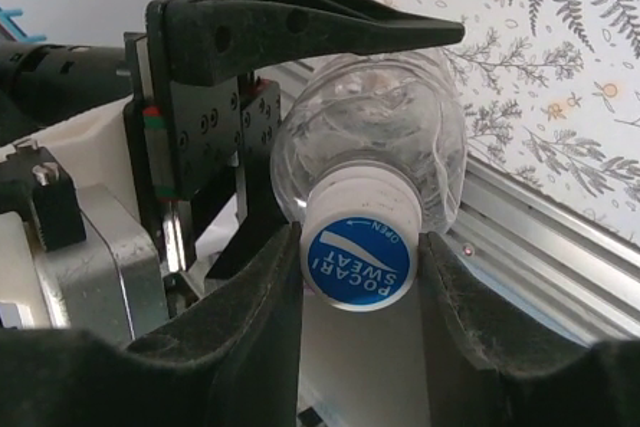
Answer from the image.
Question: Determine how far the end effector tips are from the cap at <360, 255>. Use inches.
Answer: approx. 0.5 in

